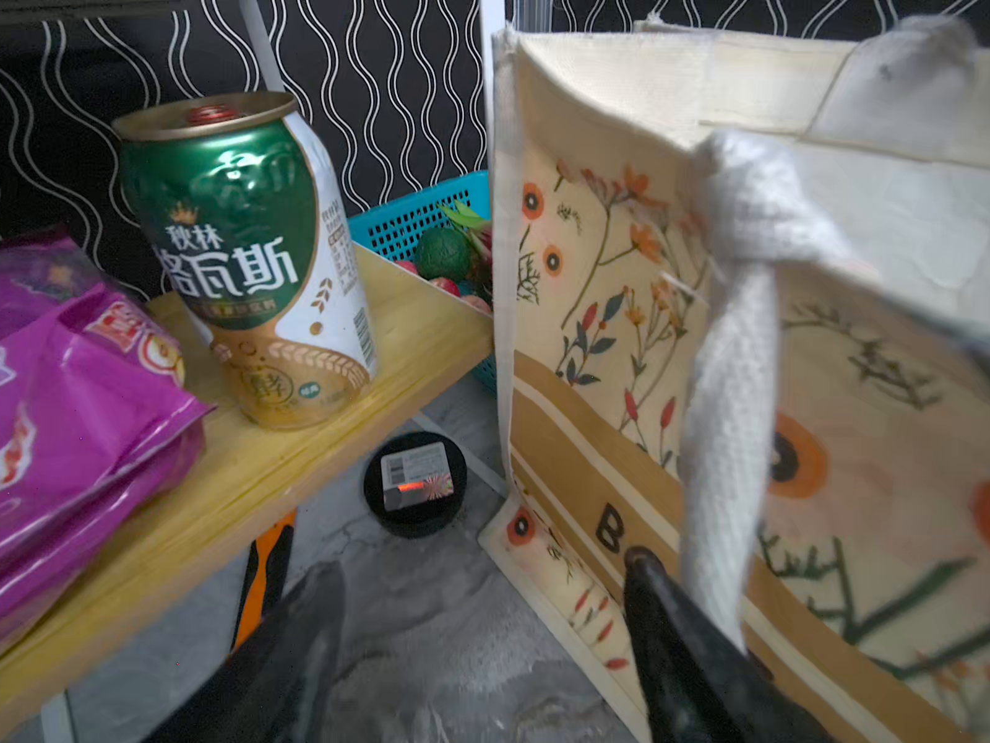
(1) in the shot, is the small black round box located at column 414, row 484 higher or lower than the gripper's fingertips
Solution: Higher
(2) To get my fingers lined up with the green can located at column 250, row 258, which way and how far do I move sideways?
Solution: Left 75 mm
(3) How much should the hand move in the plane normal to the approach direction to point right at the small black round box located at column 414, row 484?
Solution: Left 54 mm / down 148 mm
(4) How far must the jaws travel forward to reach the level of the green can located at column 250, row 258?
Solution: 72 mm
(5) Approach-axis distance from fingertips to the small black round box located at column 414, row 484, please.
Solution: 188 mm
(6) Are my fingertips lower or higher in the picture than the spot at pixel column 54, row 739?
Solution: Higher
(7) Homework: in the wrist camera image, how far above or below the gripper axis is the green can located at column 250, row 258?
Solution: Up 52 mm
